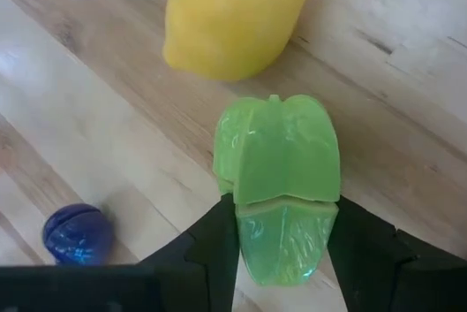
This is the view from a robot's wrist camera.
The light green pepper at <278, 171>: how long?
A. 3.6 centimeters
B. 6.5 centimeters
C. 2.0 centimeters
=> B
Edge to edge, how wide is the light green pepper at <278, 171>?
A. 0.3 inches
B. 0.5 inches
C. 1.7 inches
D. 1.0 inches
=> C
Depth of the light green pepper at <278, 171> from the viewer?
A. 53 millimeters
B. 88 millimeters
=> B
